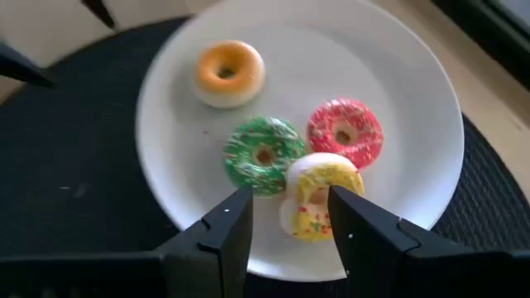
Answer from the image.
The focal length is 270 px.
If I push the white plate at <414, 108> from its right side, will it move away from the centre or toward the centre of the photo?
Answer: Toward the centre
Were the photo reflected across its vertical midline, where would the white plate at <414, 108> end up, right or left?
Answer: Left
